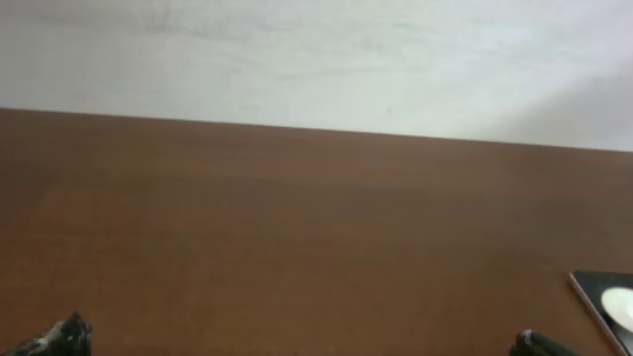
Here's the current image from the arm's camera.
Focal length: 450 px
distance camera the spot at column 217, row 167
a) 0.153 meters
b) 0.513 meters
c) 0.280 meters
b

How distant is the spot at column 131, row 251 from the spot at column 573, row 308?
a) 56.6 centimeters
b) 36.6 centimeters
b

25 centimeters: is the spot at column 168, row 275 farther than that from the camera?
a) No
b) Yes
b

